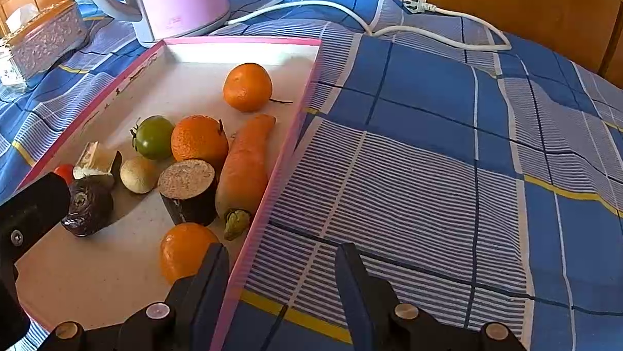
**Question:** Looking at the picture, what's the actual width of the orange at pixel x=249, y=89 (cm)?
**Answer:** 3.9

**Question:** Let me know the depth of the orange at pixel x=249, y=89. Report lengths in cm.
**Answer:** 23.9

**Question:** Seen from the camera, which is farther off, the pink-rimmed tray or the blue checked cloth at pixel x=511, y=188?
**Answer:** blue checked cloth

